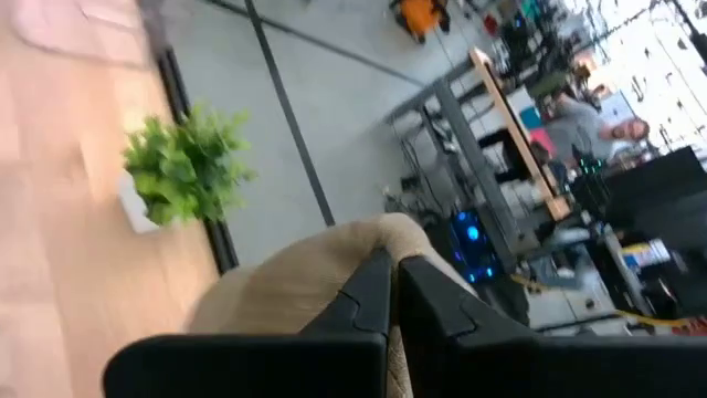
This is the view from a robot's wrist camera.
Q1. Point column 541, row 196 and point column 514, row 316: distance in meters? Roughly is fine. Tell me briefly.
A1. It's about 1.1 m.

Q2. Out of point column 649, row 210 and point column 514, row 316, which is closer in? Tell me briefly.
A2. Closer: point column 649, row 210

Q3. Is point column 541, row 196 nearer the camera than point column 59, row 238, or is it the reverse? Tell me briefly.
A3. It's point column 59, row 238.

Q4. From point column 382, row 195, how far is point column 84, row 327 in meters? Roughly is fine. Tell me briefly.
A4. Roughly 2.1 m in a straight line.

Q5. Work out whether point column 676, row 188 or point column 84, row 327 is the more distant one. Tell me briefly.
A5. Point column 676, row 188 is the farther one.

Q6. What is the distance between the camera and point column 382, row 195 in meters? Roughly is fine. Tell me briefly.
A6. 2.4 m from the camera.

